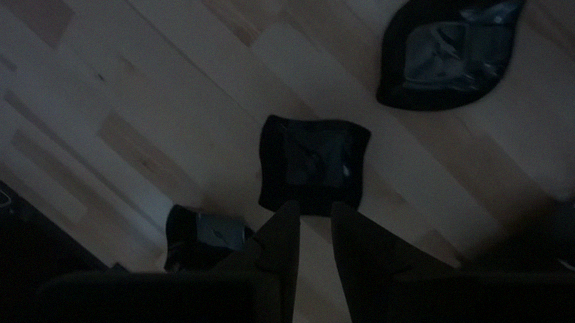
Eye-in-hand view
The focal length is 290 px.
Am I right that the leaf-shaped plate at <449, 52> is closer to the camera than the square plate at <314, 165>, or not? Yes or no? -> Yes.
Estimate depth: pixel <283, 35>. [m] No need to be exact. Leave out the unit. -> 0.25
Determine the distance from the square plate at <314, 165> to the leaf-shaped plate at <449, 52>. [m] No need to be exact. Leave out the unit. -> 0.14
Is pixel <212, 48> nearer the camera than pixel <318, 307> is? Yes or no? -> Yes.
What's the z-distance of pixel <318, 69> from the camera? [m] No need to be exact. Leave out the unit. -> 0.25
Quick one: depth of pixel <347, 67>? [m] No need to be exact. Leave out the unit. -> 0.24
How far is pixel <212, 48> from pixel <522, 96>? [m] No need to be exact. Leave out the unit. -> 0.26
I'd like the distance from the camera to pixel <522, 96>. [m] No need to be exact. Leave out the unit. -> 0.23
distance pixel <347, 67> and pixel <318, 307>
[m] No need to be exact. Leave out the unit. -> 0.25
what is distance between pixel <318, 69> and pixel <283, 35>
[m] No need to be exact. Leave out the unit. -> 0.04
